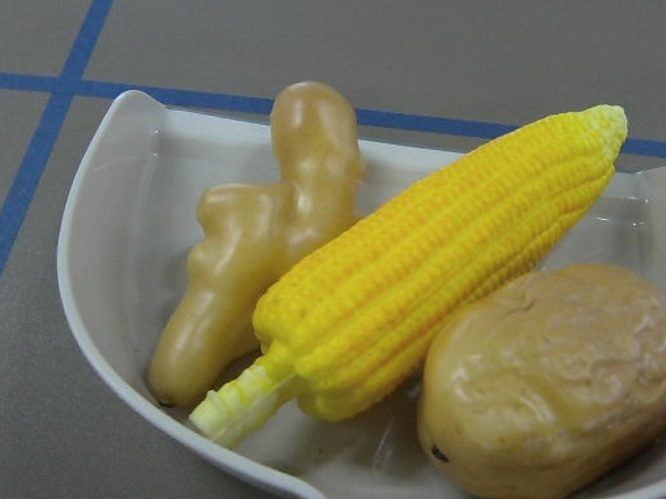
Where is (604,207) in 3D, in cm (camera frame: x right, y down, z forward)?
(11.6, -1.8, 25.8)

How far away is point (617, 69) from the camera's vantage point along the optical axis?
31.4 cm

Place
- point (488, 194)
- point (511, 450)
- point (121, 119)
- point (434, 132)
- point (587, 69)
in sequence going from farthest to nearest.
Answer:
point (587, 69), point (434, 132), point (121, 119), point (488, 194), point (511, 450)

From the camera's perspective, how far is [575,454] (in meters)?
0.153

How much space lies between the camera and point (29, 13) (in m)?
0.302

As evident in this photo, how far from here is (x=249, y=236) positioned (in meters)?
0.198

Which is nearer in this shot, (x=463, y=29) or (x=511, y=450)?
(x=511, y=450)

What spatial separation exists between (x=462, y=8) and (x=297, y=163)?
0.583ft

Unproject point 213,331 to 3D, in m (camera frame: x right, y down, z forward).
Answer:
(-0.038, 0.026, 0.192)

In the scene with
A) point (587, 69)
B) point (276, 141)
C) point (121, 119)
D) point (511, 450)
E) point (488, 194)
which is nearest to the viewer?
point (511, 450)

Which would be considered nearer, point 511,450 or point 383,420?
point 511,450

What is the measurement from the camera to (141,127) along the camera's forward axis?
0.837ft

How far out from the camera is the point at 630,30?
33.2 cm

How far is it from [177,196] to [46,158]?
6.1cm

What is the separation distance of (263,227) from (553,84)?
18.7cm

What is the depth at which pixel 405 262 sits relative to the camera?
0.590 feet

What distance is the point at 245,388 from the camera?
172 millimetres

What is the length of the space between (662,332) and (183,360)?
14.0 centimetres

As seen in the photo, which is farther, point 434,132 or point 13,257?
point 434,132

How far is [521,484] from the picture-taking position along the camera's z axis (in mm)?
159

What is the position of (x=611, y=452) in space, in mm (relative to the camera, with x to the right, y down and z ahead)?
(74, 54, 162)

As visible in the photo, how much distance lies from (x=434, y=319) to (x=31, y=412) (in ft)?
0.441

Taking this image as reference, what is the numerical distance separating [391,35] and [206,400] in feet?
0.720
